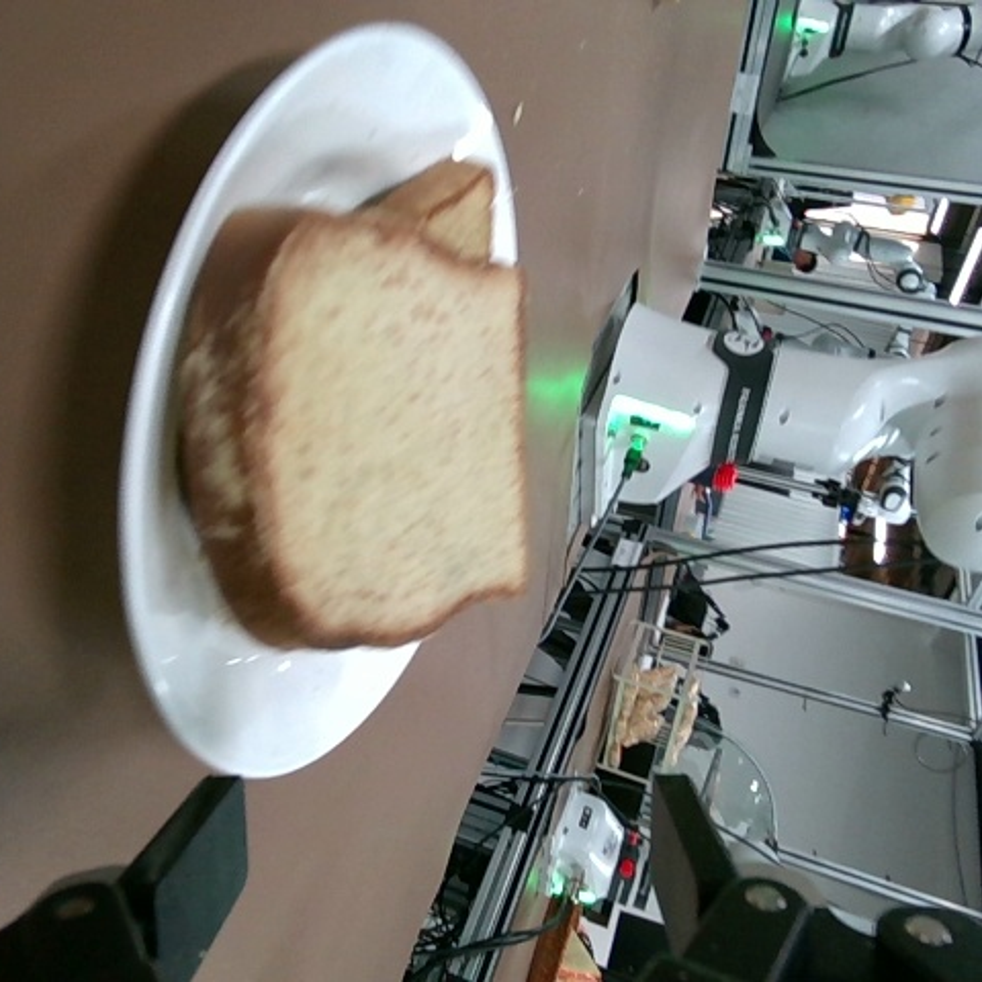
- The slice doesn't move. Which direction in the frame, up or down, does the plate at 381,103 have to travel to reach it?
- Down.
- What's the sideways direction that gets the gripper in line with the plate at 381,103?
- Left.
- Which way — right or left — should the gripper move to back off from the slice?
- Right.
